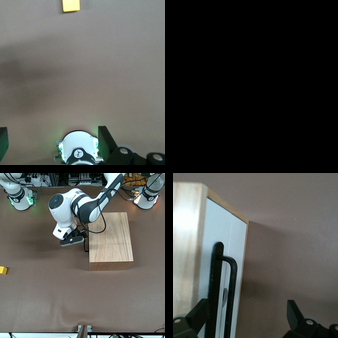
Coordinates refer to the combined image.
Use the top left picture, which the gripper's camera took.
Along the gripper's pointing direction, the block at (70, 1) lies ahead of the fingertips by 0.328 m.
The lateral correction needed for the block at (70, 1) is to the right.
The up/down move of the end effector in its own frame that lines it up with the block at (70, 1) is 0.238 m up.
